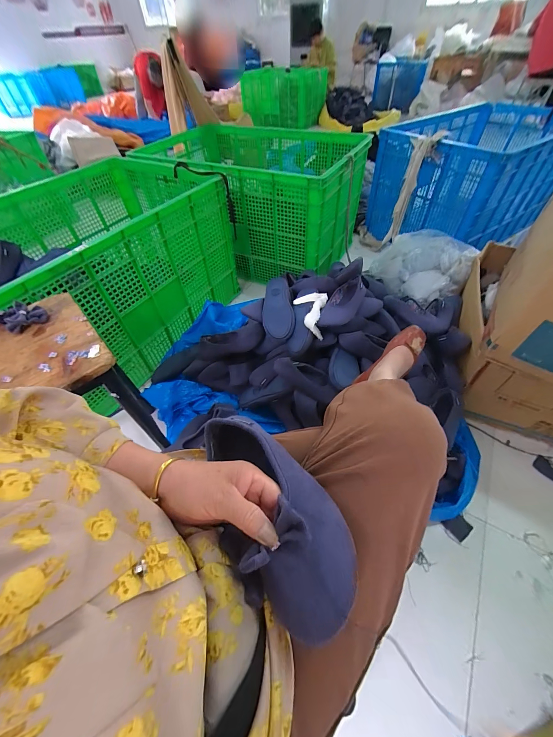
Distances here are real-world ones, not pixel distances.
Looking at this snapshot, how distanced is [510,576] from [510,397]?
47.0 centimetres

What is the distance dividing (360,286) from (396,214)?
906mm

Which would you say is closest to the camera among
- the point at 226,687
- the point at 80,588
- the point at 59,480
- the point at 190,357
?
the point at 80,588

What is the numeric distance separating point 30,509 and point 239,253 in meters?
1.494

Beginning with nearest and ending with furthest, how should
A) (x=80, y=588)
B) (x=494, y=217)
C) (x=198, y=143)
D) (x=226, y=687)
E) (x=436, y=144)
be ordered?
1. (x=80, y=588)
2. (x=226, y=687)
3. (x=436, y=144)
4. (x=494, y=217)
5. (x=198, y=143)

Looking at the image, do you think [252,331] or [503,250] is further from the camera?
[503,250]

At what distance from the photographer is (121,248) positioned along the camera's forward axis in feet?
2.780

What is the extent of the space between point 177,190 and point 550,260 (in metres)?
1.413

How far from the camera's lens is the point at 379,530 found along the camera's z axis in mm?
260

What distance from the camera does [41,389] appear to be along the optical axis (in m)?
0.309

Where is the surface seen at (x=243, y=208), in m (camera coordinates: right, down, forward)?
(-0.169, -0.810, 1.387)

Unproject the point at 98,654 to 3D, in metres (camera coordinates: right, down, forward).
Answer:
(-0.087, 0.140, 0.134)

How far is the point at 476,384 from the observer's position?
843mm

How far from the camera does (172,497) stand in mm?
252

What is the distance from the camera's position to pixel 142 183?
4.531 ft

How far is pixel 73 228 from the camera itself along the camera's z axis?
1.277 m

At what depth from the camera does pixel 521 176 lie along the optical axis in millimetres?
1333

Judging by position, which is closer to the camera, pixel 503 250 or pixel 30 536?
pixel 30 536

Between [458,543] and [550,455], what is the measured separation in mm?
435

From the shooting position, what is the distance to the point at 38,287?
700 mm

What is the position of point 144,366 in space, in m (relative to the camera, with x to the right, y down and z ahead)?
(-0.542, -0.010, 1.123)

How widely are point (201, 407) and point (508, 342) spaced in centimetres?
93.9

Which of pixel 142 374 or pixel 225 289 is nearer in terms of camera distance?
pixel 142 374
